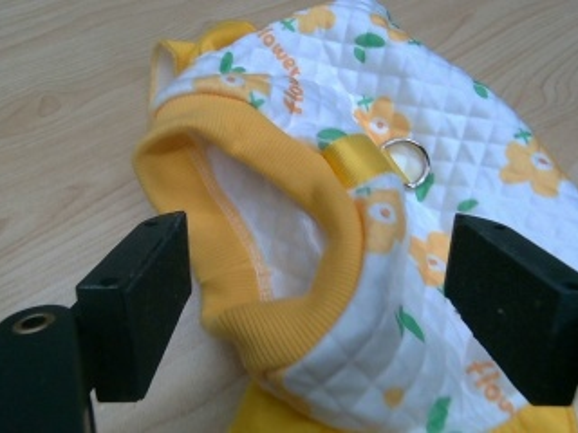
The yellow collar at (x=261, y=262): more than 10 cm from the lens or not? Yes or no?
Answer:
Yes
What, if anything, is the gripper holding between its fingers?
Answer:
Nothing; its fingers are open
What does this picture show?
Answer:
A small quilted white garment with a floral print, yellow ribbed trim and a metal ring lies on a light wood-grain surface, with black gripper fingers at the edges of the view.
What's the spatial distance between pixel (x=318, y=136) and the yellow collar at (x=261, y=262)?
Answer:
Estimated: 5.3 cm.
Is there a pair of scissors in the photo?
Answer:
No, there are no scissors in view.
